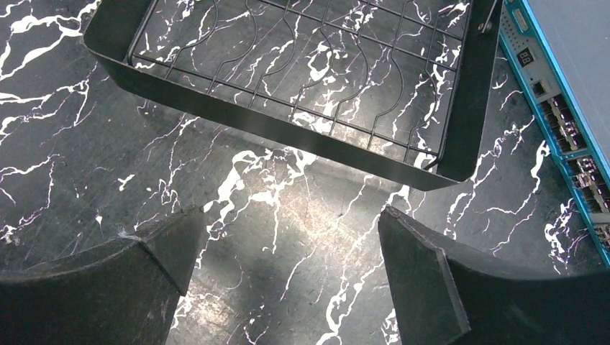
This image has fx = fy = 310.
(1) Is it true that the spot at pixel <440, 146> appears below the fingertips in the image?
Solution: No
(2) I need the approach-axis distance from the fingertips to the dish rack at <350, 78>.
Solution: ~18.6 cm
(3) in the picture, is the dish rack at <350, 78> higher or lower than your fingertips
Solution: Higher
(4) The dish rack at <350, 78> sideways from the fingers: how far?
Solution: Right: 5.4 cm
